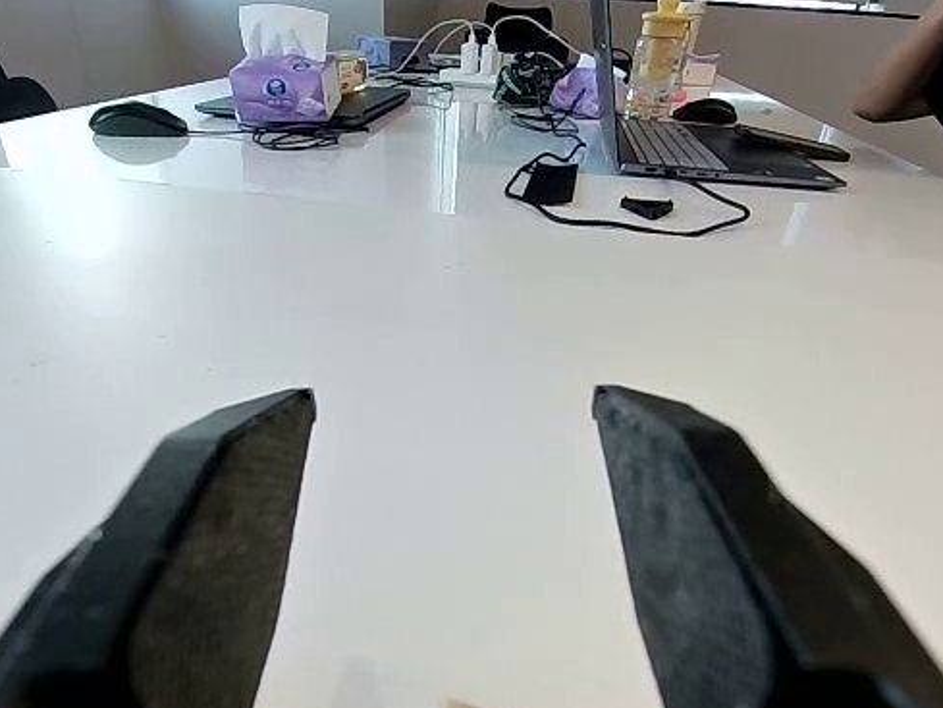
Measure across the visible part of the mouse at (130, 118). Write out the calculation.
Physical span ≈ 9.8 cm
Endpoints: (91, 118), (180, 118)
Span in the image = 180 - 91 = 89 px
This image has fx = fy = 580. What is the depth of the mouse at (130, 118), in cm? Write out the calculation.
Distance from the camera = focal length × physical span / span in the image = 580 × 9.8 / 89 = 63.9 cm
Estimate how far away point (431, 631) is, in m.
0.169
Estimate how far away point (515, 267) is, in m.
0.407
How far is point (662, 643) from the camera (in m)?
0.074
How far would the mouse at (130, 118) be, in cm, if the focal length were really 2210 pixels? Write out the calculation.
Distance from the camera = focal length × physical span / span in the image = 2210 × 9.8 / 89 = 243.3 cm
